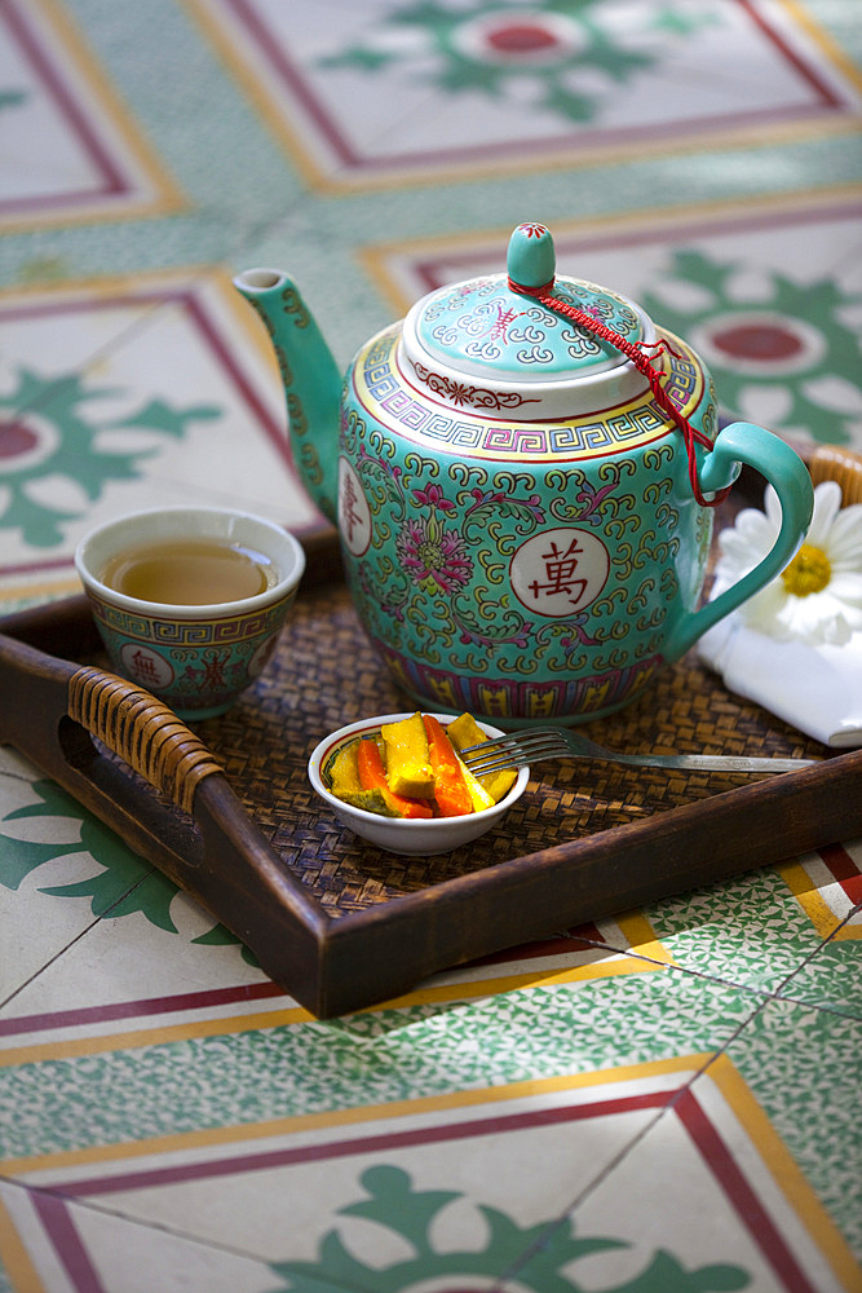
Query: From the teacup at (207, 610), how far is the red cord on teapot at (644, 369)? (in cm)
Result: approximately 16.7 cm
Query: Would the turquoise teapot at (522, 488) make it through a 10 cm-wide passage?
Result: no
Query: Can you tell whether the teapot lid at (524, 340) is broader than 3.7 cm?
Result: yes
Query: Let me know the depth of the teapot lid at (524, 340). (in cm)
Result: approximately 78.9 cm
